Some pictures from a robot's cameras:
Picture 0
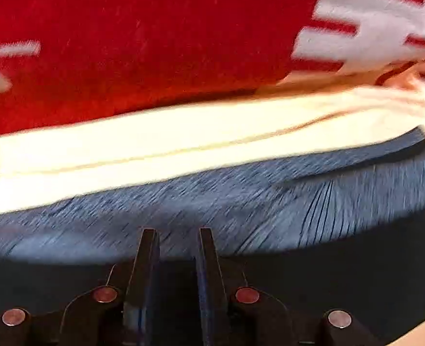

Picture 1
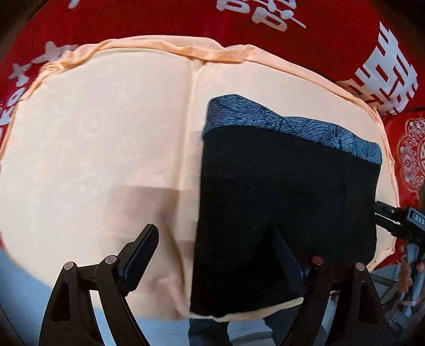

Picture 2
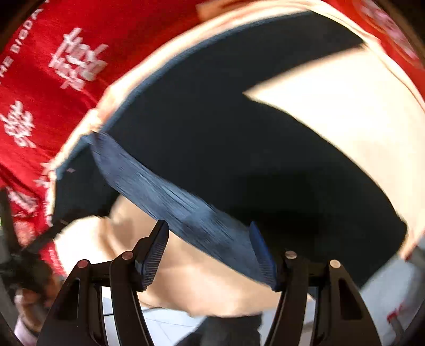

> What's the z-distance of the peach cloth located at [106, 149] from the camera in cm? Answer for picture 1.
Around 17.1 cm
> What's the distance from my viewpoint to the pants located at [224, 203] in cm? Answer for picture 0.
Around 22.6 cm
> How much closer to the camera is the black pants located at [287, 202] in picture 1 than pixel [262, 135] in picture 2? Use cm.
4.3 cm
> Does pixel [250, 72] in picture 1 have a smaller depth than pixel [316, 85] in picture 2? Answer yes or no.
No
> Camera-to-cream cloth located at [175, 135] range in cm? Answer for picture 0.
Around 24.5 cm
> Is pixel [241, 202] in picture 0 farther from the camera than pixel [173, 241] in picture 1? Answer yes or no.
Yes
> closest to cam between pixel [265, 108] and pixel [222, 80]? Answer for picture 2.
Pixel [265, 108]
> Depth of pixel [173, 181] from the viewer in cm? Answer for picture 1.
Around 19.6 cm
